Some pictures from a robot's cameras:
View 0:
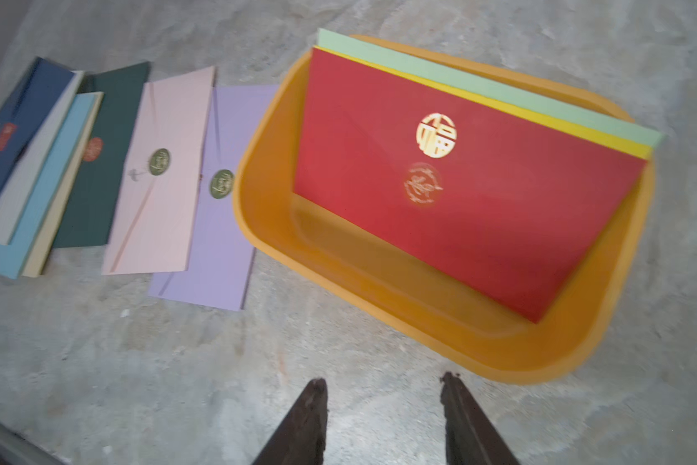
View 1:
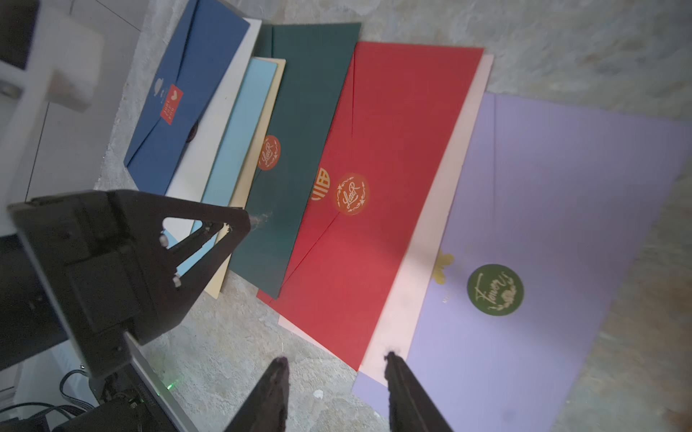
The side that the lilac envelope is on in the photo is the right.
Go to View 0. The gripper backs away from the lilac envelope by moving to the right.
